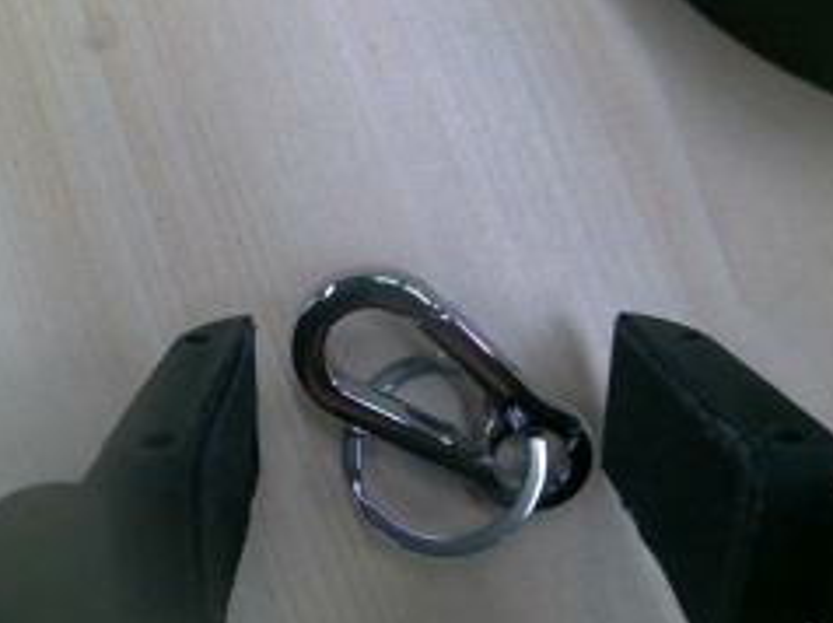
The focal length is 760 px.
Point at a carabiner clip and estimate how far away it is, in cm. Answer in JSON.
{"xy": [390, 292], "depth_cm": 11.6}
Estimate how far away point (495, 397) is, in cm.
11.6
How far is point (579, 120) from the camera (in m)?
0.12
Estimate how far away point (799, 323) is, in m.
0.12
